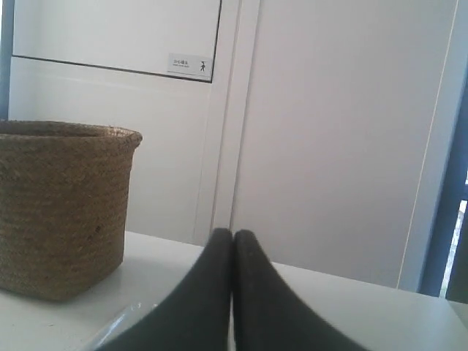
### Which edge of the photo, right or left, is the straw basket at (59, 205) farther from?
right

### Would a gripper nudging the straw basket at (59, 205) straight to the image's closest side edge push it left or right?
left

